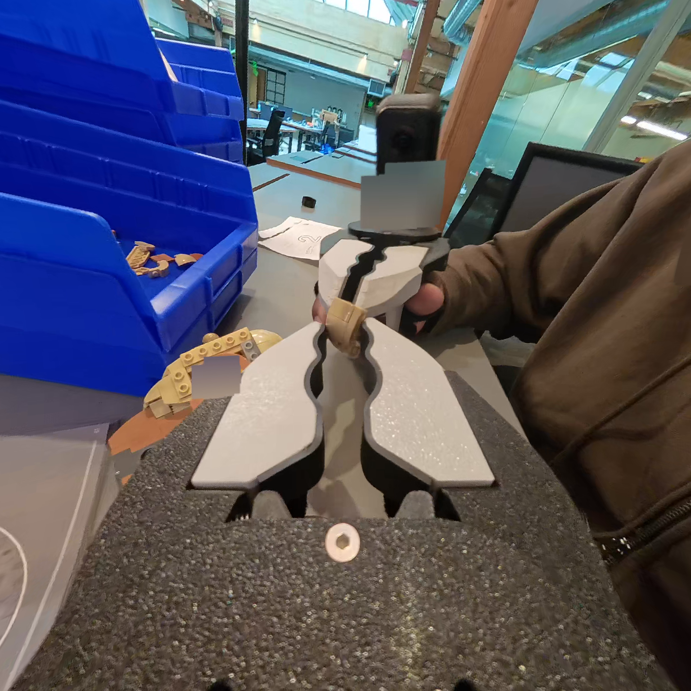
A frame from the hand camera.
### Okay, the point at [114, 439] versus the point at [581, 410]: which one's closer to the camera?
[A] the point at [114, 439]
[B] the point at [581, 410]
A

### depth of the point at [66, 25]
[A] 24.4 cm
[B] 6.4 cm
[C] 3.3 cm
[D] 12.5 cm
A

### Tell me the distance from the viewpoint to the grey table seen at [284, 299].
[A] 64.5 cm
[B] 10.9 cm
[C] 35.6 cm
[D] 19.7 cm
C

### The grey table seen at [284, 299] and the point at [672, 101]: distance?
[A] 516.5 cm
[B] 259.7 cm
A

### Please compare the point at [592, 387] and the point at [672, 101] and say which is nearer to the camera.
[A] the point at [672, 101]
[B] the point at [592, 387]
B

